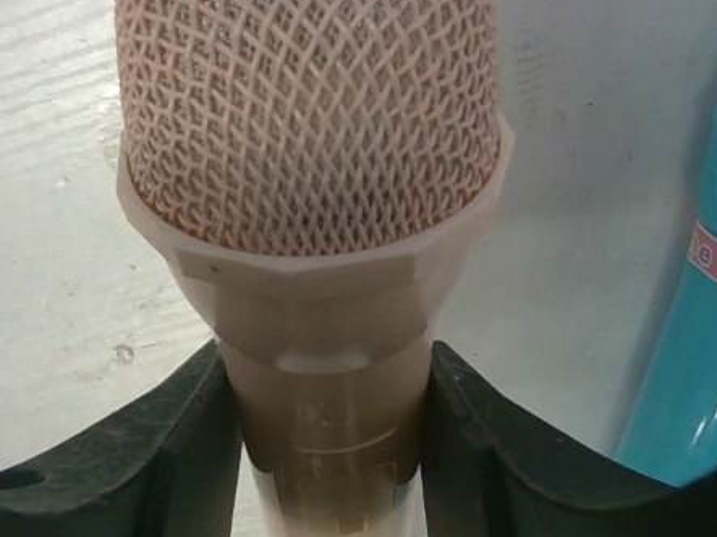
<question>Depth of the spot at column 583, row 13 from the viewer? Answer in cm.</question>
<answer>~16.0 cm</answer>
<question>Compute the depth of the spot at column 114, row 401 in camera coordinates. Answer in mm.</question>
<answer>~205 mm</answer>
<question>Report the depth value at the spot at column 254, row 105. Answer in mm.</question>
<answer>~73 mm</answer>
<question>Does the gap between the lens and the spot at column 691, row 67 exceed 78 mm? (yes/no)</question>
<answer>yes</answer>
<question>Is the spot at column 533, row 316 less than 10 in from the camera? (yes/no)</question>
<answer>yes</answer>
